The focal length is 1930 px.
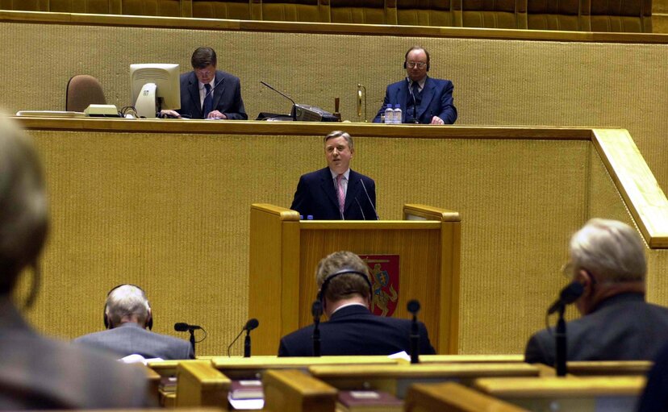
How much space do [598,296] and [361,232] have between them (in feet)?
13.4

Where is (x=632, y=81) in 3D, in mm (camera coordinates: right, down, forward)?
(2419, -1005, 15602)

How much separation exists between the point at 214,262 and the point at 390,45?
16.4 ft

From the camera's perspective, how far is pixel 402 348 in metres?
6.18

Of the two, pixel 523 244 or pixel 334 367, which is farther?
pixel 523 244

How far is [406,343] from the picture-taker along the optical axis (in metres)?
6.21

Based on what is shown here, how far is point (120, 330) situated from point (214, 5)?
34.4ft

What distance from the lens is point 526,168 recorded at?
38.9 ft

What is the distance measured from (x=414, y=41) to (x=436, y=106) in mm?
973

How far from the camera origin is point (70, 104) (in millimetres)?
13953

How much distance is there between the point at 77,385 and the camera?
212 centimetres

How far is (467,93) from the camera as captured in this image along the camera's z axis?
52.5ft

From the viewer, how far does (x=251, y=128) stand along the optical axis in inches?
449

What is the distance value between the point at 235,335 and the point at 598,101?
5.60 meters

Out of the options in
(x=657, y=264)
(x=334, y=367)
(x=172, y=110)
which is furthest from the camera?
(x=172, y=110)

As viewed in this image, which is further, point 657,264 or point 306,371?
point 657,264

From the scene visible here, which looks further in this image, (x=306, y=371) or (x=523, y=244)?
(x=523, y=244)

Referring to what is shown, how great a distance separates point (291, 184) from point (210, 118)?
7.30 ft

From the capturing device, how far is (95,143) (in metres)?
11.1

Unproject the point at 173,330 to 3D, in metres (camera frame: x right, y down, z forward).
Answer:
(-0.93, 0.72, 11.16)

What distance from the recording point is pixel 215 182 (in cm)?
1128

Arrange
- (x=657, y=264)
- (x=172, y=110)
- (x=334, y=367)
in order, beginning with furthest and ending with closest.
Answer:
(x=172, y=110) > (x=657, y=264) > (x=334, y=367)

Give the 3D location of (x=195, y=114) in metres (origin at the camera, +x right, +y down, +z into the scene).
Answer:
(-1.05, -0.70, 14.64)
